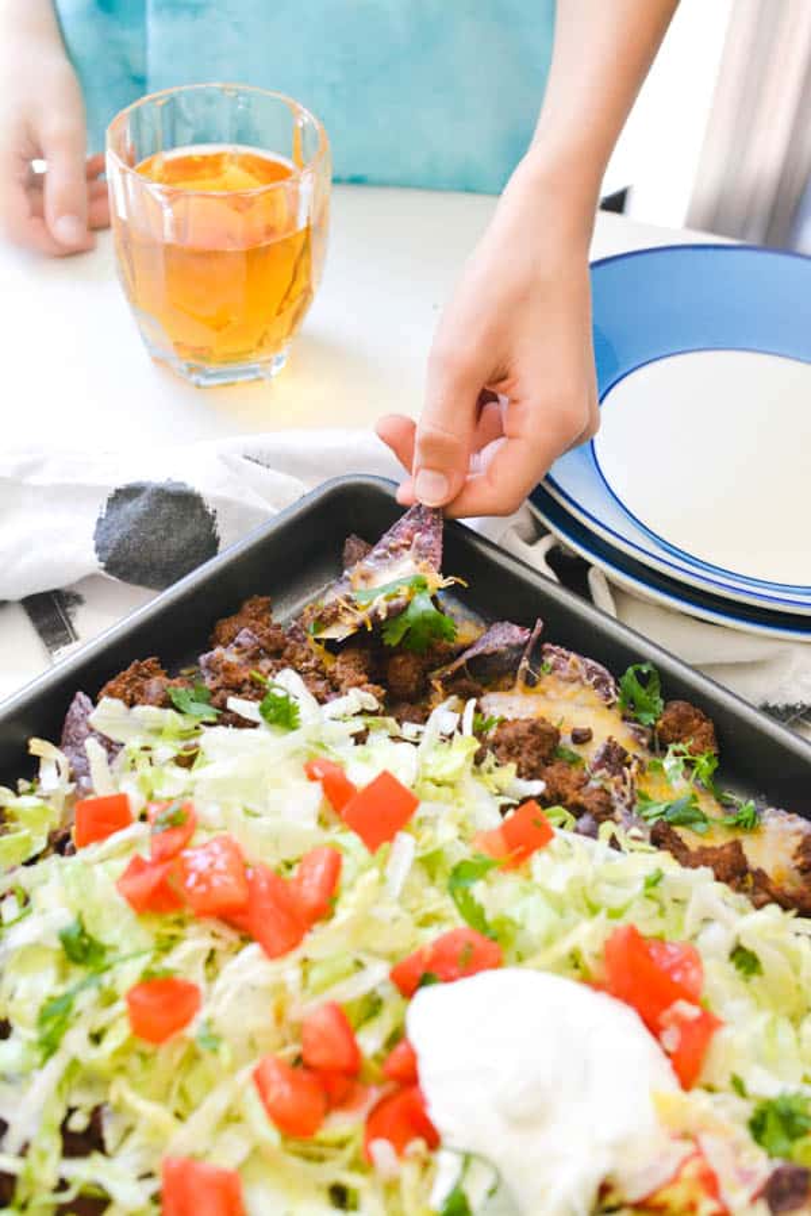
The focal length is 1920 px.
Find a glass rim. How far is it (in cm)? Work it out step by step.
Position in the image: (223, 87)
Opposite edges: (104, 138), (326, 135)
Span in pixels = sqrt((326 - 104)**2 + (138 - 135)**2) = 222 px
Physical span ~ 7.5 cm
Depth = focal length * physical span / span in pixels = 1920 * 7.5 / 222 = 64.9 cm
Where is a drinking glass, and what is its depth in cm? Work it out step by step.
Position in the image: (218, 224)
Opposite edges: (212, 84), (226, 381)
Span in pixels = sqrt((226 - 212)**2 + (381 - 84)**2) = 297 px
Physical span ~ 9.9 cm
Depth = focal length * physical span / span in pixels = 1920 * 9.9 / 297 = 64.0 cm
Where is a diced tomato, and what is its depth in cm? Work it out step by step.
Position in the image: (448, 959)
Opposite edges: (391, 977), (498, 943)
Span in pixels = sqrt((498 - 391)**2 + (977 - 943)**2) = 112 px
Physical span ~ 2.7 cm
Depth = focal length * physical span / span in pixels = 1920 * 2.7 / 112 = 46.3 cm
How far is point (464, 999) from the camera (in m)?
0.437
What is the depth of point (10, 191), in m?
0.708
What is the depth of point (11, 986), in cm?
46.3
